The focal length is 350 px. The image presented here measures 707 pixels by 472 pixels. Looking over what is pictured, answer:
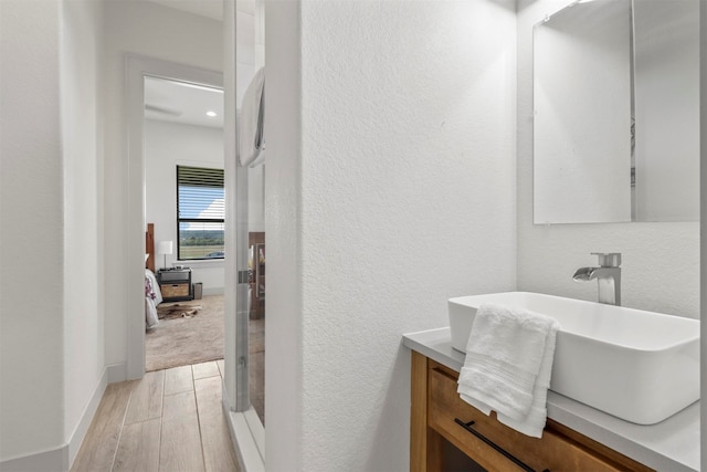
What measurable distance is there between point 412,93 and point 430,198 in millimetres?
312

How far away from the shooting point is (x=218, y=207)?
19.9 ft

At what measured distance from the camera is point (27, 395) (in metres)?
1.50

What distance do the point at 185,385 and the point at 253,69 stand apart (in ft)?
6.99

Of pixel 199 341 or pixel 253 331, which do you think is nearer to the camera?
pixel 253 331

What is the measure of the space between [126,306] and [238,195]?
4.72 feet

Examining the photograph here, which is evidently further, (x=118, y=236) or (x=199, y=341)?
(x=199, y=341)

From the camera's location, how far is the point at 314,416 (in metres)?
0.87

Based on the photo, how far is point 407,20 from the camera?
3.30ft

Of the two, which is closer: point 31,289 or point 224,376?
point 31,289

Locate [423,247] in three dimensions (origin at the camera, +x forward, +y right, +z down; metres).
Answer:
(1.04, 0.21, 0.03)

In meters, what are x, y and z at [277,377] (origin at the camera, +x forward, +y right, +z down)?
(1.02, -0.22, 0.42)

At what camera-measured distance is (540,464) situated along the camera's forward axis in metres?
0.68

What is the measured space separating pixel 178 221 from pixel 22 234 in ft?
14.7

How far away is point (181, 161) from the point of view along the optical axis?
5664 mm

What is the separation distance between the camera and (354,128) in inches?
36.1

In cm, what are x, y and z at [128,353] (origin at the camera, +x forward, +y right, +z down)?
(252, -163, 85)

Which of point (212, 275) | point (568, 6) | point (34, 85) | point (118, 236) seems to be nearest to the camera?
point (568, 6)

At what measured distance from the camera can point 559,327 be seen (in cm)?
69

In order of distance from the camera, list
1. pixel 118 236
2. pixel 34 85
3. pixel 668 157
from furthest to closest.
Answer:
pixel 118 236, pixel 34 85, pixel 668 157

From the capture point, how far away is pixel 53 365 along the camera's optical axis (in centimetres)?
155

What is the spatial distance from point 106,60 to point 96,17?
29 cm

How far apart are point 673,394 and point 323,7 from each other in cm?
109
